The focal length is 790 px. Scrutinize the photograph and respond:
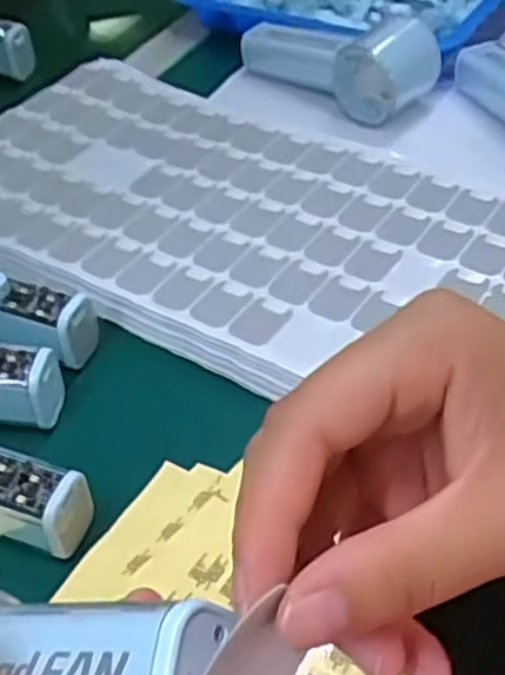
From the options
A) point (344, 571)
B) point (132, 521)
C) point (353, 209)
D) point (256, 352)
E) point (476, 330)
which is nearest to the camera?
point (344, 571)

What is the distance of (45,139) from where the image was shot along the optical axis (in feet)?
1.905

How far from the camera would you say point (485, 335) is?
0.183m

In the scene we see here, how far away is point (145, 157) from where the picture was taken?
55.3 centimetres

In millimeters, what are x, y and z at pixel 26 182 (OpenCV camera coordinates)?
(-147, -99, 544)

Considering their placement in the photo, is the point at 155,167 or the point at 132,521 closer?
the point at 132,521

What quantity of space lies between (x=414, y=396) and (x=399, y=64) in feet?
1.469

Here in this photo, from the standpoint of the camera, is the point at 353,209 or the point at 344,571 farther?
the point at 353,209

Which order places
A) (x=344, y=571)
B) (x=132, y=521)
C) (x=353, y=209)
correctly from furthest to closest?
(x=353, y=209) → (x=132, y=521) → (x=344, y=571)

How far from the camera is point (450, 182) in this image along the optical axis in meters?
0.503

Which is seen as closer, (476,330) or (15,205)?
(476,330)

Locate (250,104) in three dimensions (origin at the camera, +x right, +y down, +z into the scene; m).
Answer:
(-0.001, -0.176, 0.639)

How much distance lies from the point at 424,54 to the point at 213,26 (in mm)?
215

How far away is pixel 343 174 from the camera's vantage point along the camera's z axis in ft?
1.703

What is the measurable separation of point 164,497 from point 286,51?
1.317ft

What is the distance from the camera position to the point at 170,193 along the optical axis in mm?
519

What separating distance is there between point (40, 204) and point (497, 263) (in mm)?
287

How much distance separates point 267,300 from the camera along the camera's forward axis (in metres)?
0.438

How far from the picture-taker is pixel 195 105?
0.603m

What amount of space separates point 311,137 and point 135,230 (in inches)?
6.00

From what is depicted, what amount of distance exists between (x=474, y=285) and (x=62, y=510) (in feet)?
0.812

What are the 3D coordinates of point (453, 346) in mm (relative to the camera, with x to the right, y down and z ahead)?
(45, 2, 177)

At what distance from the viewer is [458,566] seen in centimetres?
16.1
